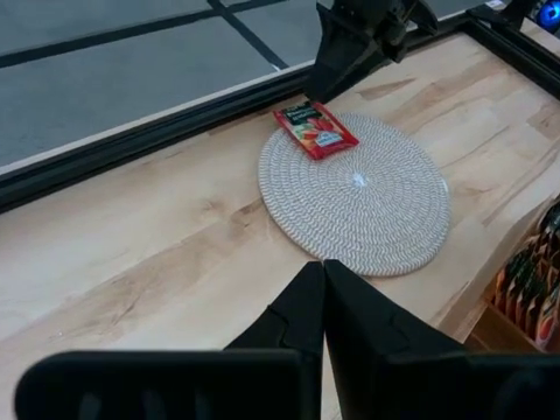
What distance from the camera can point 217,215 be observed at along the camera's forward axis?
0.330 m

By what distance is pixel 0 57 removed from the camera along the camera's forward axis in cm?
155.2

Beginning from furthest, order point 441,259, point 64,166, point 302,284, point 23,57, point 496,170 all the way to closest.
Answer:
point 23,57 → point 496,170 → point 441,259 → point 64,166 → point 302,284

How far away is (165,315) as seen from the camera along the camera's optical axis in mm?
274

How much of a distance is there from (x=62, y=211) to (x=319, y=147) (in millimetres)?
234

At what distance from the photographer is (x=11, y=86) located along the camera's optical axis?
1.475 meters

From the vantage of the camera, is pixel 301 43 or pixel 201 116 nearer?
pixel 201 116

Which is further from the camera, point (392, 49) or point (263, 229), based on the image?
point (392, 49)

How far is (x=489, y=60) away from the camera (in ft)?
1.912

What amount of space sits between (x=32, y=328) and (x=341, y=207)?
0.841 ft

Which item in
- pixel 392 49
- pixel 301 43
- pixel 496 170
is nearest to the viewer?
pixel 392 49

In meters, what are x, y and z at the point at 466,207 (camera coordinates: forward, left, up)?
(0.393, -0.197, 0.003)

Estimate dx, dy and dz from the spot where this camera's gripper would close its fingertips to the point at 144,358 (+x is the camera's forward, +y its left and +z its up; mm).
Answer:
(-73, 26, 6)

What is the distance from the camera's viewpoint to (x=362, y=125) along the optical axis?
424 mm

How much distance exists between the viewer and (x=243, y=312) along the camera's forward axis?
0.286 meters

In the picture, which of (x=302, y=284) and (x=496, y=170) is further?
(x=496, y=170)

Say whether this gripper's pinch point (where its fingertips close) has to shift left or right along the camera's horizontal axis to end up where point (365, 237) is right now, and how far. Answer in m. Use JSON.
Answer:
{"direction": "right", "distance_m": 0.064}

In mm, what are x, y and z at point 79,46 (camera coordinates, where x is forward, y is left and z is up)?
(1678, 878, 720)

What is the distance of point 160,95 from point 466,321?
1.579 metres

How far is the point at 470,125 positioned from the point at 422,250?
22.9 cm

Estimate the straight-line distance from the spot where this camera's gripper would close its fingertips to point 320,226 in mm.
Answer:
228

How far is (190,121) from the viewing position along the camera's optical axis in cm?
36.8

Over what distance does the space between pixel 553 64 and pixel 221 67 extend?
146.8cm

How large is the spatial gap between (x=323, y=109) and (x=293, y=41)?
1.795 metres

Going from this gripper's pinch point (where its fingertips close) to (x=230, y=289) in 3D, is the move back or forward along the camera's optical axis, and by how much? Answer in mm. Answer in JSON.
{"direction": "forward", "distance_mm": 185}

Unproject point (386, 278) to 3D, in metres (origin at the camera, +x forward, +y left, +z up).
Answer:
(0.326, -0.093, -0.060)

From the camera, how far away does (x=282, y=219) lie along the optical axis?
333mm
